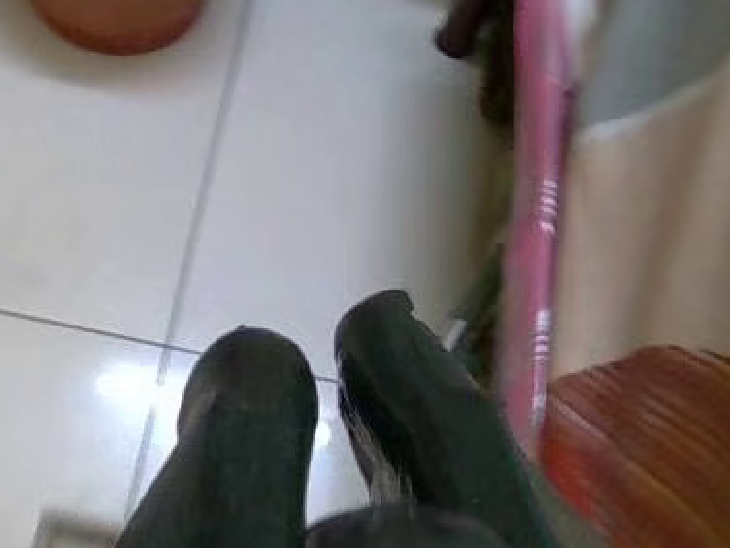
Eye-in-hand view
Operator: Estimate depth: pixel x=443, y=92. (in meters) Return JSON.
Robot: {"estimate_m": 0.997}
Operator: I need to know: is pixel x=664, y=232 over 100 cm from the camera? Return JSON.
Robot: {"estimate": false}
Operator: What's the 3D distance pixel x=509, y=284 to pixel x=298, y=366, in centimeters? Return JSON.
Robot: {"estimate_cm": 48.6}
